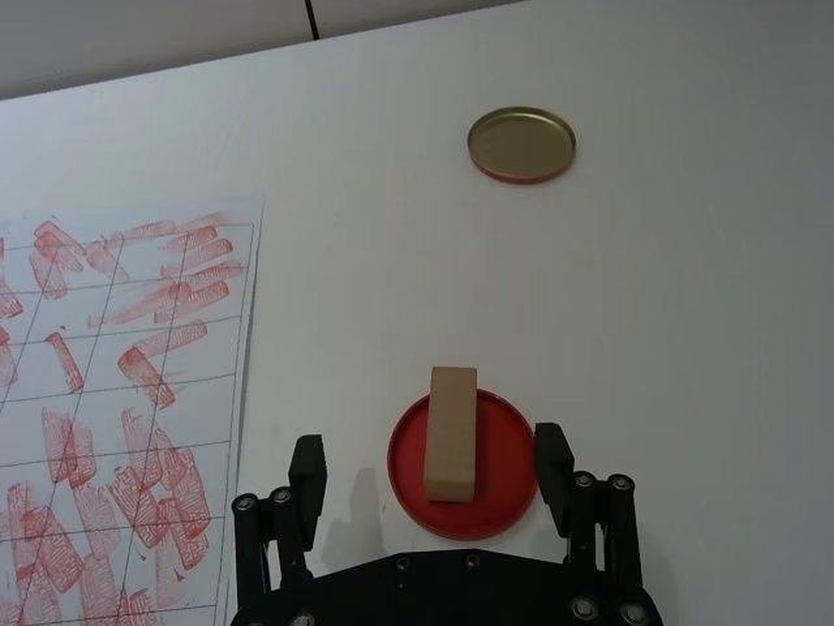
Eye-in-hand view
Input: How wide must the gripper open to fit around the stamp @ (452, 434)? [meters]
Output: It's about 0.019 meters across.
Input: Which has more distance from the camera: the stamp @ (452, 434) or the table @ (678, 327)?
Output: The table is deeper.
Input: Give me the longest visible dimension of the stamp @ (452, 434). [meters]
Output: 0.052 meters or so.
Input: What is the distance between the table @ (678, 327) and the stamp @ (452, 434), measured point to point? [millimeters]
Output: Somewhere around 132 millimeters.
